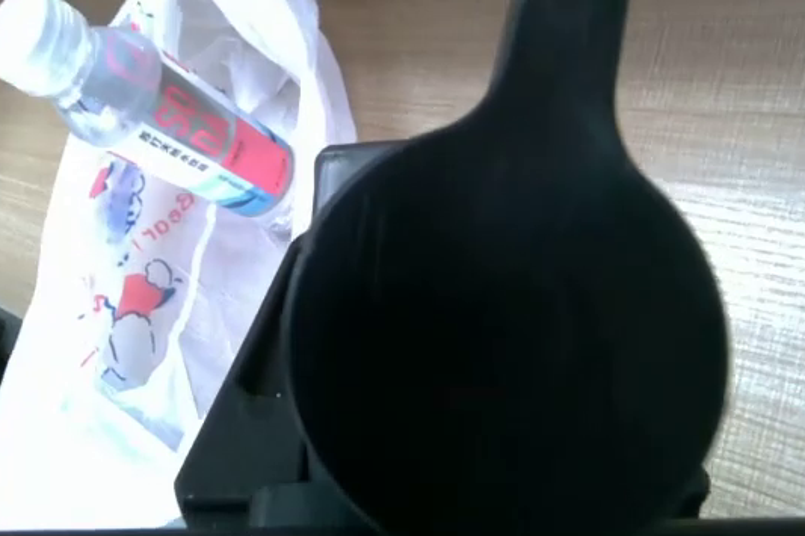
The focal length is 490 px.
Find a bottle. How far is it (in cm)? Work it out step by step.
Pixel: (138, 106)
Edges: (114, 153), (167, 56)
Apparent size = √((167 - 114)² + (153 - 56)²) = 111 px
True size ≈ 5.1 cm
Depth = focal length × true size / apparent size = 490 × 5.1 / 111 = 22.5 cm
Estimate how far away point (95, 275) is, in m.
0.309
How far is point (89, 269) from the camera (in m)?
0.305
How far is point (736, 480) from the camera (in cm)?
20.7
